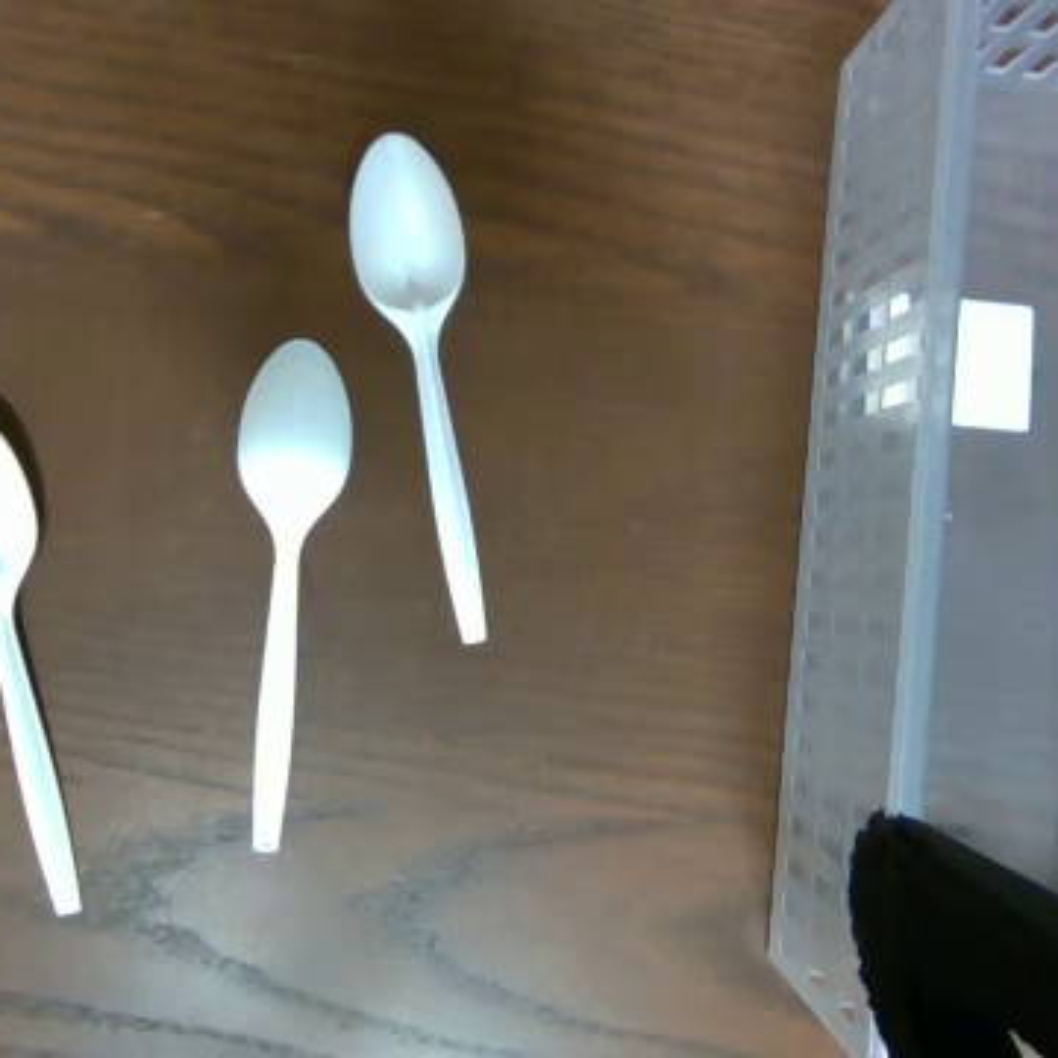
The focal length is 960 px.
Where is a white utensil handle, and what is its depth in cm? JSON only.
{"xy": [39, 777], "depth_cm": 30.9}
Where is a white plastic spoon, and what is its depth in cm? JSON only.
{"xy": [292, 430], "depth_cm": 31.5}
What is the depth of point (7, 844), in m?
0.310
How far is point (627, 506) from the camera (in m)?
0.327
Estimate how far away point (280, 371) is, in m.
0.319
